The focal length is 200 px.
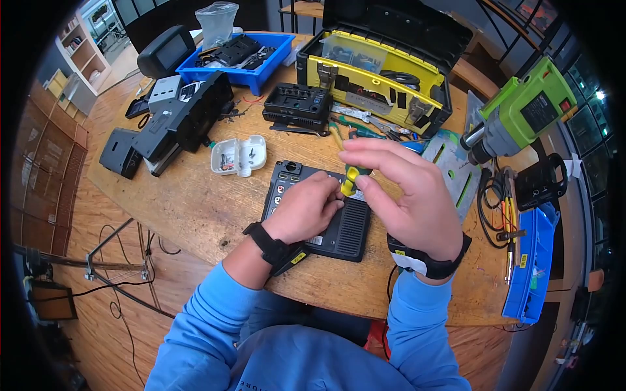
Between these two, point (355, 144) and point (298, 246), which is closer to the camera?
point (355, 144)

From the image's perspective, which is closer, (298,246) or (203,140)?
(298,246)

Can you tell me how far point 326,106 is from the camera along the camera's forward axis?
0.40m

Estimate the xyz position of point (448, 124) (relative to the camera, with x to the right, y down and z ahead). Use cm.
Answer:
(40.8, -24.0, 47.8)

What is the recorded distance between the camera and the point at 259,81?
1.344 feet

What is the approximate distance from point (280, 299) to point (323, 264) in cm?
23.4

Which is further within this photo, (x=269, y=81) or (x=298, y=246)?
(x=269, y=81)

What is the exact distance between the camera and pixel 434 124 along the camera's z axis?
1.221 feet

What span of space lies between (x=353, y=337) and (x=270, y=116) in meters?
0.67

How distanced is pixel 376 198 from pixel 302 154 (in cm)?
25.8

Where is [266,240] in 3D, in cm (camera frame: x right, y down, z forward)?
(-6.4, 4.9, 25.3)

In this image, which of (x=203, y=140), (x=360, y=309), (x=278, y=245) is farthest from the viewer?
(x=203, y=140)

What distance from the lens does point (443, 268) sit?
0.18m

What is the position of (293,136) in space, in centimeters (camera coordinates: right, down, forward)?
(-4.8, -14.5, 42.3)

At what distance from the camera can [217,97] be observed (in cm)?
39.5

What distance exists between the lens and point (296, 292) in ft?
1.13

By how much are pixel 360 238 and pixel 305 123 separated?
0.26 m

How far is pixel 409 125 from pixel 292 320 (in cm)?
61.0

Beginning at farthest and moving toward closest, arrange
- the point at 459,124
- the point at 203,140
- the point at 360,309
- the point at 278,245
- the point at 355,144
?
the point at 459,124 > the point at 203,140 > the point at 360,309 > the point at 278,245 > the point at 355,144

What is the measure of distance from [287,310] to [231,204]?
339 millimetres

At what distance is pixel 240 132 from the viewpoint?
0.43 meters

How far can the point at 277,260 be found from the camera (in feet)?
0.84

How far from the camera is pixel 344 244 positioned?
0.34 metres
